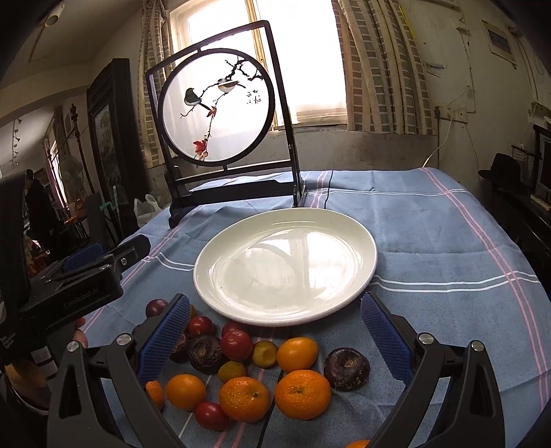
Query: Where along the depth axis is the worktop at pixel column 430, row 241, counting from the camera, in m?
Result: 0.285m
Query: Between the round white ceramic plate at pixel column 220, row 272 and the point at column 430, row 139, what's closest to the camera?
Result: The round white ceramic plate at pixel column 220, row 272
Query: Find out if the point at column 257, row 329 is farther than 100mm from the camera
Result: Yes
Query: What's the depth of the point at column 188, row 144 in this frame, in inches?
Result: 18.4in
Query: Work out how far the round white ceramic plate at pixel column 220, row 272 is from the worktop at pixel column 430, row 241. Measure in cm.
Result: 34.4cm
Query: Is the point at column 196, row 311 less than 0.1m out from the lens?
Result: No
